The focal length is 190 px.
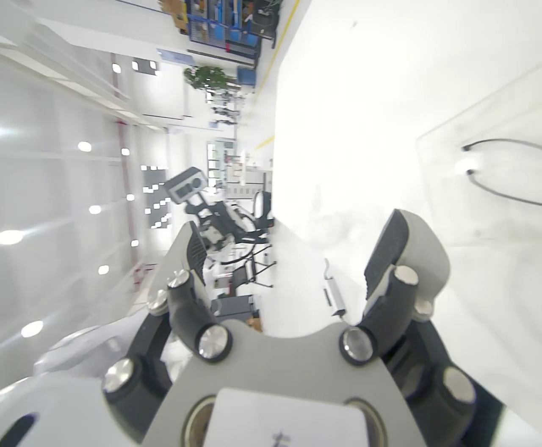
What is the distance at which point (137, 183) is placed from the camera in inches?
253.79

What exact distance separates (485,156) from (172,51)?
551.6 centimetres

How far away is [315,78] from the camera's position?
0.437 metres

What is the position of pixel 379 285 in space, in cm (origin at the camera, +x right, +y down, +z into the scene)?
(3.7, 3.1, 7.5)

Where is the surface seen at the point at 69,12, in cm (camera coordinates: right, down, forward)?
(-379.9, -343.9, 321.2)

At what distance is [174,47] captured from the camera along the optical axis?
379.7 cm

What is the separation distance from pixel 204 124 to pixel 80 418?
7.501 m

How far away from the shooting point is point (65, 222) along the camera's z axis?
4614mm

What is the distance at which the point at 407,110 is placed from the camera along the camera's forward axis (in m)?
0.213

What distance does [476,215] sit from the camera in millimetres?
154

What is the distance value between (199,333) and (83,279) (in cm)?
744.7

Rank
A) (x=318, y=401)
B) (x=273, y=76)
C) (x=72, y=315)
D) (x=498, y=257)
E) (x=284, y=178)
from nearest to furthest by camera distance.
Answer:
1. (x=318, y=401)
2. (x=498, y=257)
3. (x=284, y=178)
4. (x=273, y=76)
5. (x=72, y=315)

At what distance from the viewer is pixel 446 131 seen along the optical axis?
6.89 inches

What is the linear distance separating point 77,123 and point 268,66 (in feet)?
17.997

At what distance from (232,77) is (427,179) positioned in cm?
590.8

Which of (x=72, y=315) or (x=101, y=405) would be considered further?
(x=72, y=315)

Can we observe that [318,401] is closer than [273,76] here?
Yes

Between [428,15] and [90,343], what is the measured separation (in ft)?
2.787

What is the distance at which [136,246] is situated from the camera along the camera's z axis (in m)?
6.659

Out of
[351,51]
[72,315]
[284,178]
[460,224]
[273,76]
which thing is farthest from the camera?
[72,315]

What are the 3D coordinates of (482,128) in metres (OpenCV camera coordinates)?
(0.156, -0.064, 0.151)

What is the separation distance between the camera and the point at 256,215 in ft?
11.643

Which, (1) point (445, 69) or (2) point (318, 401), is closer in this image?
(2) point (318, 401)
